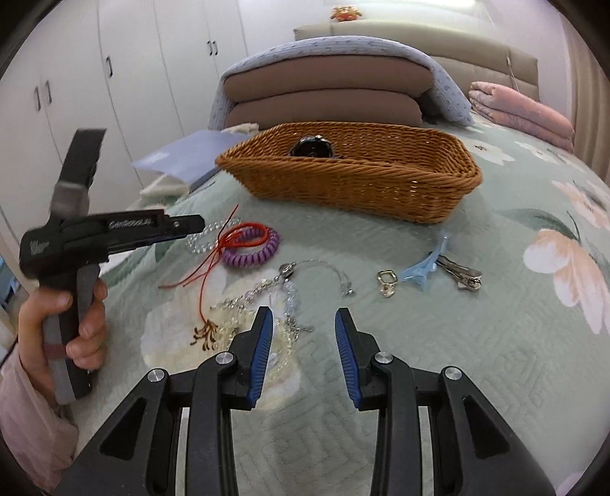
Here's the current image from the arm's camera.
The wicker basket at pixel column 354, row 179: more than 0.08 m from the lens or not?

Yes

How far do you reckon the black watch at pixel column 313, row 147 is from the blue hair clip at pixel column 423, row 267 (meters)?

I'd say 0.193 m.

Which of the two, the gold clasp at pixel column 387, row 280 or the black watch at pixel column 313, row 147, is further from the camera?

I'd go with the black watch.

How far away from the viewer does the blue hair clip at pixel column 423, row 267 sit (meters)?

It's 0.162 m away.

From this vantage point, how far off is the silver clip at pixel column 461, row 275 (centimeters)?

15.2 cm from the camera.

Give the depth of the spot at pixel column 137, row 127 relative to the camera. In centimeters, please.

Around 85.6 cm.

